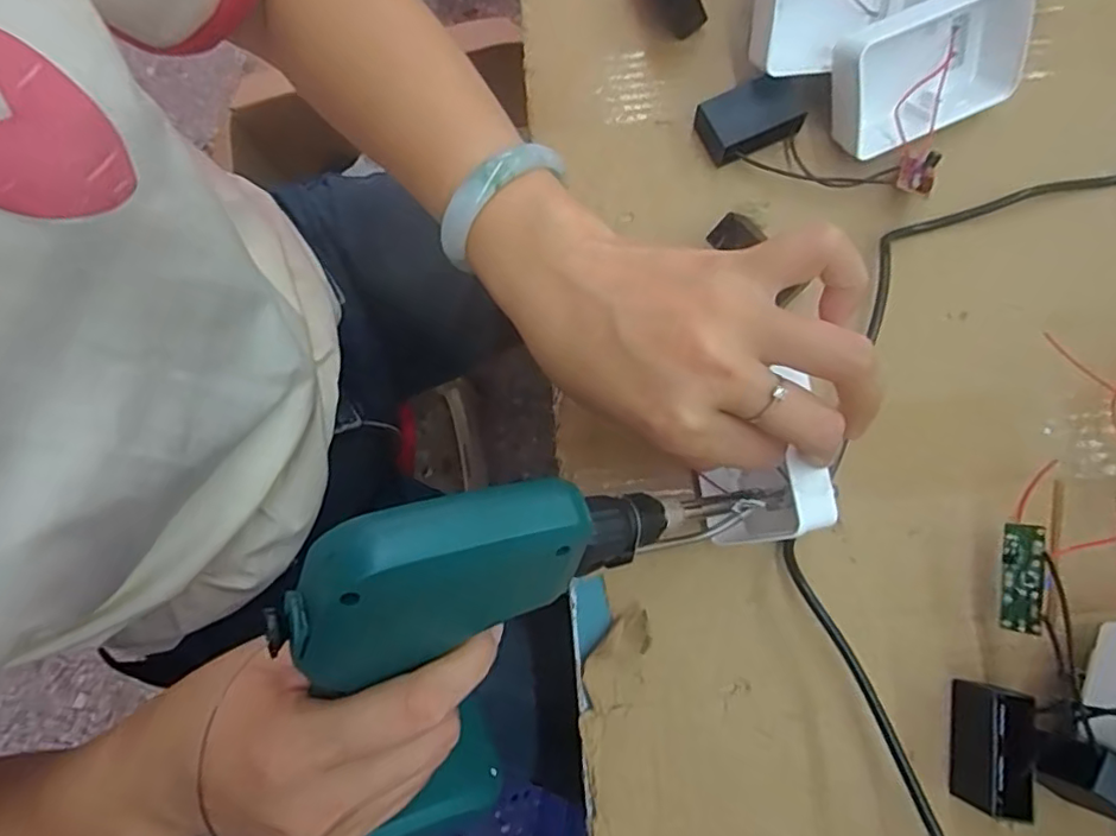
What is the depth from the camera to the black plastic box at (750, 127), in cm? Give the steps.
Edge pixels: (699, 139), (804, 94)
Actual span across the view ≈ 5.9 cm
Span in pixels = √((804 - 699)² + (139 - 94)²) = 114 px
Focal length ≈ 660 px
Depth = focal length × actual span / span in pixels = 660 × 5.9 / 114 = 34.2 cm
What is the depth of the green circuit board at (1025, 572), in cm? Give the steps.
Edge pixels: (1023, 523), (1021, 633)
Actual span across the view ≈ 4.6 cm
Span in pixels = √((1023 - 1021)² + (633 - 523)²) = 110 px
Depth = focal length × actual span / span in pixels = 660 × 4.6 / 110 = 27.6 cm
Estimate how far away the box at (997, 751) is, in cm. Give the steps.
Edge pixels: (995, 686), (991, 817)
Actual span across the view ≈ 5.5 cm
Span in pixels = √((995 - 991)² + (817 - 686)²) = 131 px
Depth = focal length × actual span / span in pixels = 660 × 5.5 / 131 = 27.7 cm
